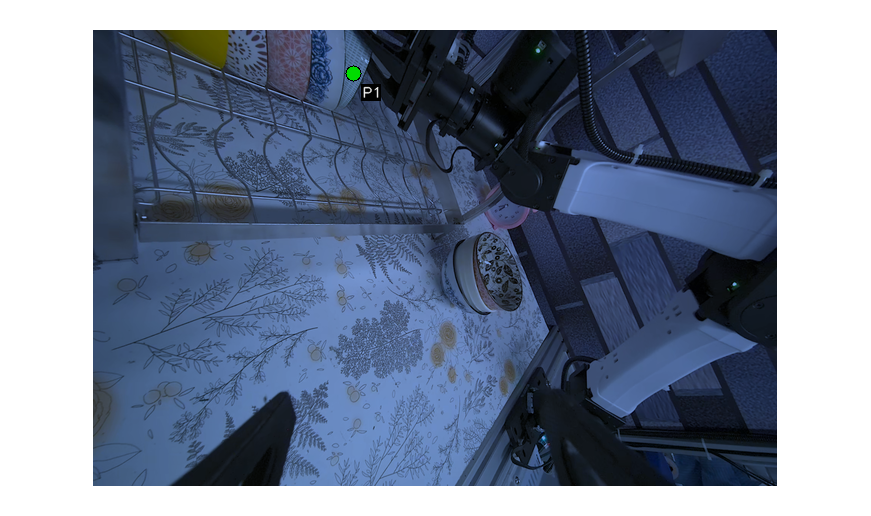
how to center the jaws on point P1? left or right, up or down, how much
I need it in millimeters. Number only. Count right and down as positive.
(-67, -129)
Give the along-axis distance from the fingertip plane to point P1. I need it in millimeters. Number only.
269
